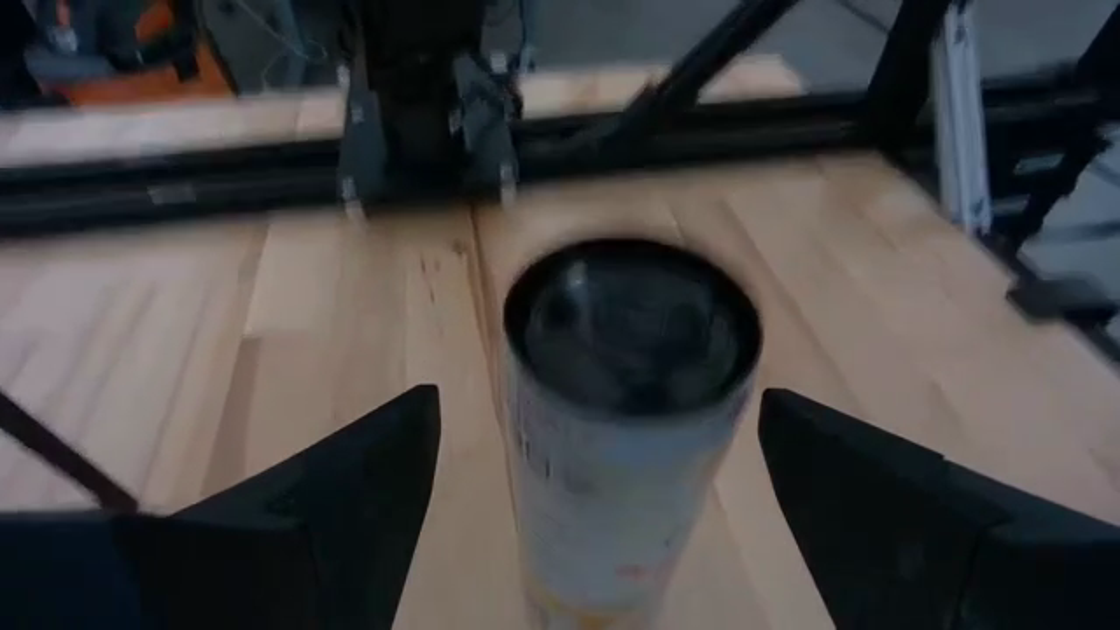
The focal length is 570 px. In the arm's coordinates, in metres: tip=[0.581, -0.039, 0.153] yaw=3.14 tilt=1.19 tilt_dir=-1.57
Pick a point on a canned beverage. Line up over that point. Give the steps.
Canned beverage: pixel (623, 420)
Where the gripper would land: (616, 419)
Error right in the image: about 0.001 m
Error up in the image: about -0.003 m
Image right, in the arm's axes = (cos(yaw), sin(yaw)) = (cos(3.14), sin(3.14)) = (-1.000, 0.002)
Image up, in the arm's axes = (-sin(yaw), cos(yaw)) = (-0.002, -1.000)
Move = error right * image right + error up * image up = 0.001 * (-1.000, 0.002) + (-0.003) * (-0.002, -1.000) = (-0.001, 0.003) m
Target = tip + move = (0.581, -0.039) + (-0.001, 0.003) = (0.580, -0.036) m
Distance to move = sqrt((-0.001)^2 + 0.003^2) = 0.003 m
Already lined up (within 0.02 m)? 0.003 < 0.02, so yes
